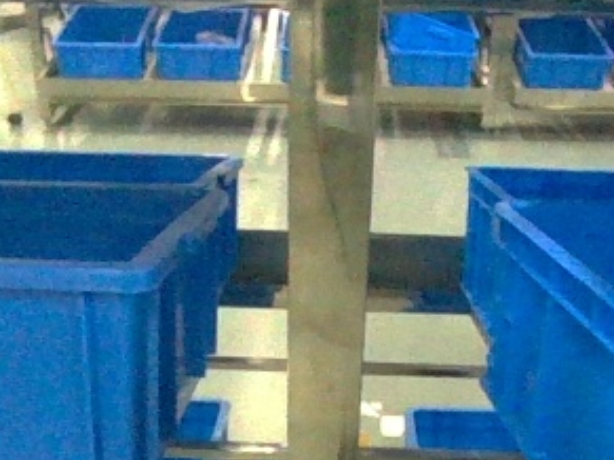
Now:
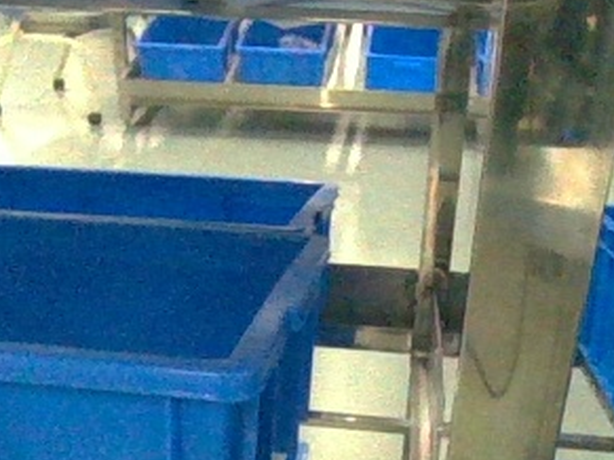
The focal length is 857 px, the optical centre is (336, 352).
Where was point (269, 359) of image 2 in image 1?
[165, 264]
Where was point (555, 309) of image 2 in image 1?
[352, 180]
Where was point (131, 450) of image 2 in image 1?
[53, 340]
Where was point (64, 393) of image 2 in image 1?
out of view
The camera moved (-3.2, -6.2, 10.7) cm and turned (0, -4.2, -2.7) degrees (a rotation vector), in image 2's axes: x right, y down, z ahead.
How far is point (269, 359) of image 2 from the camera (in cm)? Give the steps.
In image 1: (165, 264)
Lens distortion: small
With the camera's turn undone = (165, 264) rotated by (0, 4.2, 2.7) degrees = (234, 259)
Shift in y = 259 - 359 = -100 px
Pixels from centre = 259 - 352 = -93 px
Depth = (focal length · move down - pixels from centre · move ahead) / shift = (857 · (-6.2) - (-93) · 10.7) / (-100) = (-5313.4 - (-995.1)) / (-100) = -4318.3 / (-100) = 43.2 cm
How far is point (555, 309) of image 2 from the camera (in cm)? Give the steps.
In image 1: (352, 180)
Lens distortion: small
With the camera's turn undone = (352, 180) rotated by (0, 4.2, 2.7) degrees = (423, 182)
Shift in x = 423 - 555 = -132 px
Pixels from centre = 423 - 336 = 87 px
Depth = (focal length · move right - pixels from centre · move ahead) / shift = (857 · (-3.2) - 87 · 10.7) / (-132) = (-2742.4 - 930.9) / (-132) = -3673.3 / (-132) = 27.8 cm
